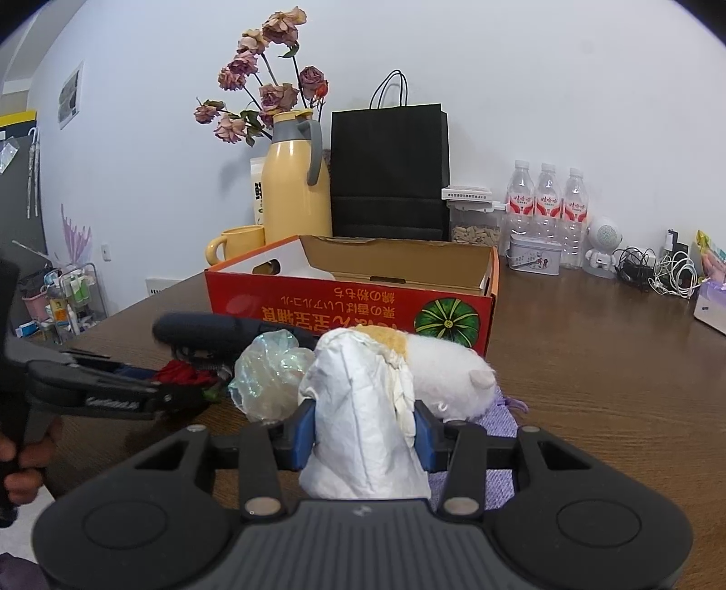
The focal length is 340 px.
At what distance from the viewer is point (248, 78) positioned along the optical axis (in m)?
0.75

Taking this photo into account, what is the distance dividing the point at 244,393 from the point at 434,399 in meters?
0.13

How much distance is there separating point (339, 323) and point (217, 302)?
169 mm

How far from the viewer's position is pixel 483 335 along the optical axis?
28.5 centimetres

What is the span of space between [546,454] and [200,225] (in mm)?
1195

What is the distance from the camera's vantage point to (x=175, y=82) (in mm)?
826

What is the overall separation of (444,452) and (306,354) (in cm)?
16.0

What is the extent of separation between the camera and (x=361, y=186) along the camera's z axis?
0.69 meters

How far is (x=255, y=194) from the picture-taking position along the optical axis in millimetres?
701

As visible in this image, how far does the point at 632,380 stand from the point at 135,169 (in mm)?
1605

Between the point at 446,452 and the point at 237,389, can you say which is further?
the point at 237,389

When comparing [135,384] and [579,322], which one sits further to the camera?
[579,322]

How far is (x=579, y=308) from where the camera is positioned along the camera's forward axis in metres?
0.43

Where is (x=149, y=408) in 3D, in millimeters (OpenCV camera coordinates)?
(-132, 50, 174)

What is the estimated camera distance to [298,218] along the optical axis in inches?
24.10

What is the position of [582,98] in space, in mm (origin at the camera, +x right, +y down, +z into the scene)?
(493, -515, 504)

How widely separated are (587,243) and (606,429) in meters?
0.58

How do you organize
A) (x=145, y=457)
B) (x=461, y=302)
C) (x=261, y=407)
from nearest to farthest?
(x=145, y=457) → (x=261, y=407) → (x=461, y=302)

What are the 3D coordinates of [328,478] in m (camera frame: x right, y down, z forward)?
(-0.012, 0.053, 0.110)

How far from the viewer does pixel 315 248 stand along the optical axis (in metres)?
0.57

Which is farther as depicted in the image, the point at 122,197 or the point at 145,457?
the point at 122,197

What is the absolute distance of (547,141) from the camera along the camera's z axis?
0.59 metres

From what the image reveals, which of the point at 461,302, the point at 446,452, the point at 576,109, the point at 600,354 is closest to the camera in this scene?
the point at 446,452
